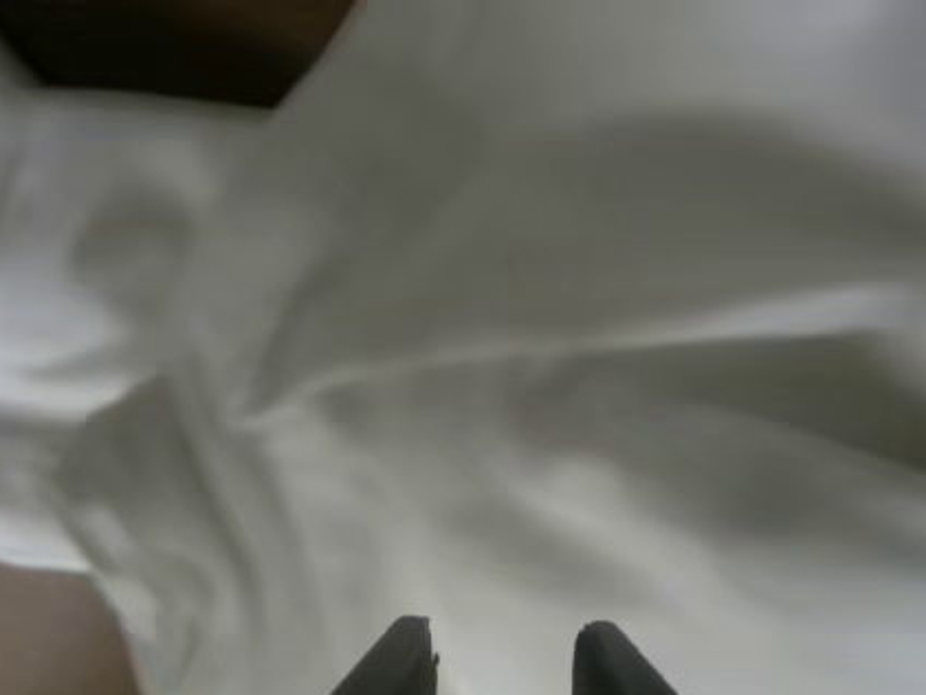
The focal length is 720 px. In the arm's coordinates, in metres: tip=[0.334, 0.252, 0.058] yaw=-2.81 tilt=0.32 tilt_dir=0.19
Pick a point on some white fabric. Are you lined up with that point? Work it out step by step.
White fabric: pixel (680, 337)
Going straight down, the gripper lands at: (599, 447)
Error right in the picture: about 0.014 m
Error up in the picture: about 0.026 m
Picture right, in the arm's axes = (cos(yaw), sin(yaw)) = (cos(-2.81), sin(-2.81)) = (-0.946, -0.326)
Picture up, in the arm's axes = (-sin(yaw), cos(yaw)) = (0.326, -0.946)
Move = error right * picture right + error up * picture up = 0.014 * (-0.946, -0.326) + 0.026 * (0.326, -0.946) = (-0.005, -0.029) m
New position = tip + move = (0.334, 0.252) + (-0.005, -0.029) = (0.329, 0.223) m
Length of the move = sqrt((-0.005)^2 + (-0.029)^2) = 0.029 m
Lined up (within 0.02 m)? 0.029 >= 0.02, so no
